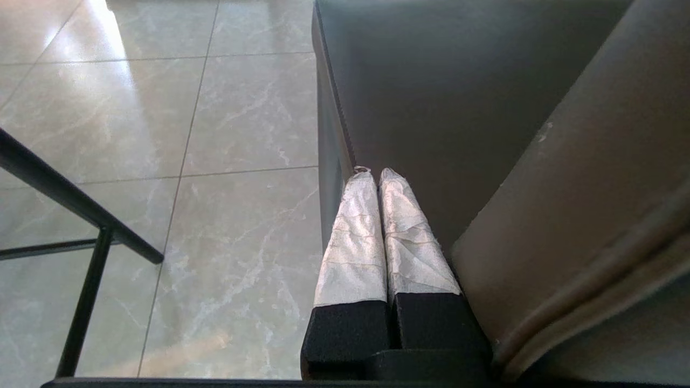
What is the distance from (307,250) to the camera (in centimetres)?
83.2

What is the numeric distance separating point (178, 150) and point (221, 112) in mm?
196

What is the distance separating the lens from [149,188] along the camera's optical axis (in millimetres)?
937

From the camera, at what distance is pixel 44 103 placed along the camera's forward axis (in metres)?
1.15

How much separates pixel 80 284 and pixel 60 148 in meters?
0.49

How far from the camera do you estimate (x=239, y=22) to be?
1483 millimetres

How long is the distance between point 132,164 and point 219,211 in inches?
12.81

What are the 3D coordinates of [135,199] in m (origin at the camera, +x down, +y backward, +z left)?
(0.002, -0.916, 0.559)

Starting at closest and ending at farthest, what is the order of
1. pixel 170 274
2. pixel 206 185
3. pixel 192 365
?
pixel 192 365 < pixel 170 274 < pixel 206 185

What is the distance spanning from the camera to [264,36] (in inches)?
55.66

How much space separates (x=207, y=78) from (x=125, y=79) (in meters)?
0.29

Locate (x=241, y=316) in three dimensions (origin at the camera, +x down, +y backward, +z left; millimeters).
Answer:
(249, -735, 221)

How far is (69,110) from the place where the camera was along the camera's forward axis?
1.12 m

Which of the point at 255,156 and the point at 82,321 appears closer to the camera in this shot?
the point at 82,321

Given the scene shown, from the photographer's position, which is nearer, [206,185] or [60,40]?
[206,185]

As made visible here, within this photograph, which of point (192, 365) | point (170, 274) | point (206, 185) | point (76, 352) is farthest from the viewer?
point (206, 185)

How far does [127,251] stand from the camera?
0.82 m

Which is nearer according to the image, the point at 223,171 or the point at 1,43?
the point at 223,171

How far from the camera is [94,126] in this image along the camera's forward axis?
42.60 inches

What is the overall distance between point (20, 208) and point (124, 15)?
3.417 feet

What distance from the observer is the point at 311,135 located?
3.453ft

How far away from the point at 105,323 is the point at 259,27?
1.23 m

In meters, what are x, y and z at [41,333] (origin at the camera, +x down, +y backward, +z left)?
(0.276, -0.702, 0.621)
